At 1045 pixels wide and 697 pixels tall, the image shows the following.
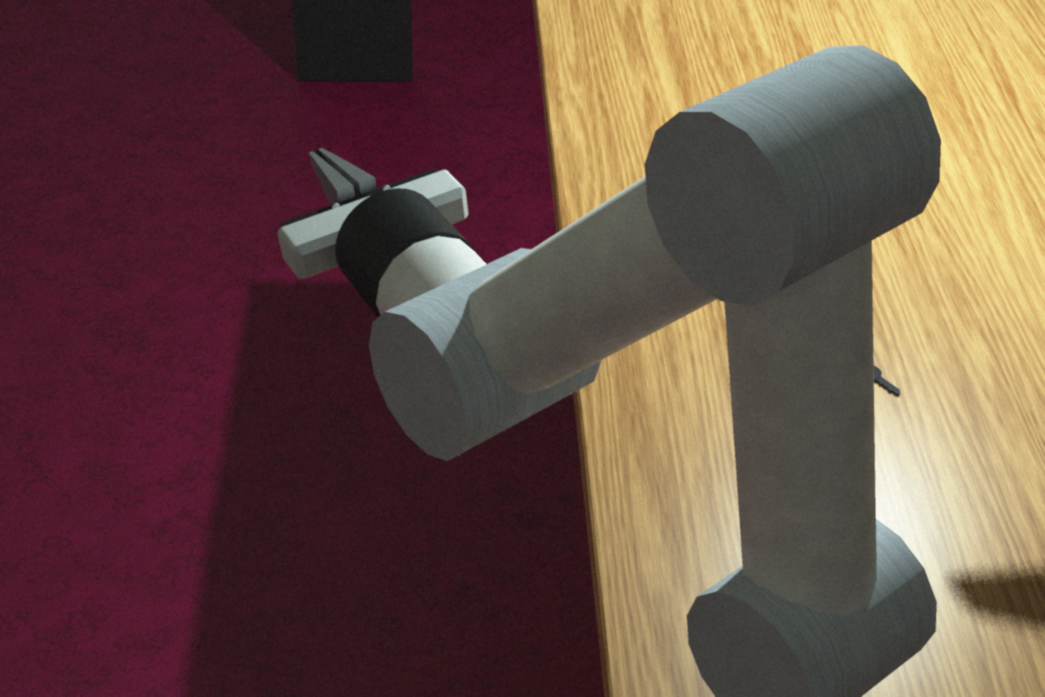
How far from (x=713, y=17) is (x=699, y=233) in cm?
110.3

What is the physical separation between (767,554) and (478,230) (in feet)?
6.296

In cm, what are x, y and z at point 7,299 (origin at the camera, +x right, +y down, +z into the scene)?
(-82.8, -7.9, 240.0)

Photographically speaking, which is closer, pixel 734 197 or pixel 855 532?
pixel 734 197

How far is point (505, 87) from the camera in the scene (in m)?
2.971

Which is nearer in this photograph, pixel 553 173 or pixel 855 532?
pixel 855 532

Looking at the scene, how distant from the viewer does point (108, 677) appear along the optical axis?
6.008 feet

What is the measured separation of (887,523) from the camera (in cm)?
107.4

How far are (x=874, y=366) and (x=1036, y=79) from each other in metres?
0.550

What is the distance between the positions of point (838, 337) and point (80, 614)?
148.8 centimetres

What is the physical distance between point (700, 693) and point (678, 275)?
39.0 centimetres

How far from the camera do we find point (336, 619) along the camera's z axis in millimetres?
1914

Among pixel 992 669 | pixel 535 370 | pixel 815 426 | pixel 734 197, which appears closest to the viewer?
pixel 734 197

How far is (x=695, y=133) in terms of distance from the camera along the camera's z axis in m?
0.603

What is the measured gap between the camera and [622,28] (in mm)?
1646

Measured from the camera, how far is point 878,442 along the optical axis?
1.139 metres

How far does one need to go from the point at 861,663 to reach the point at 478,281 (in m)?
0.271

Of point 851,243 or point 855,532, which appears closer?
point 851,243

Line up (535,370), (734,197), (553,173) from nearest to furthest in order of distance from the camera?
(734,197) → (535,370) → (553,173)

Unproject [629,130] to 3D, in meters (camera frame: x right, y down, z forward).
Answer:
(0.106, -0.216, 1.479)

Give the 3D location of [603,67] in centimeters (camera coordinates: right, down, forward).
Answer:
(8.6, -29.7, 157.6)

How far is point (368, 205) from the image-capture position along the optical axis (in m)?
0.862

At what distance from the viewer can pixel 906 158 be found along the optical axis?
61.3 cm
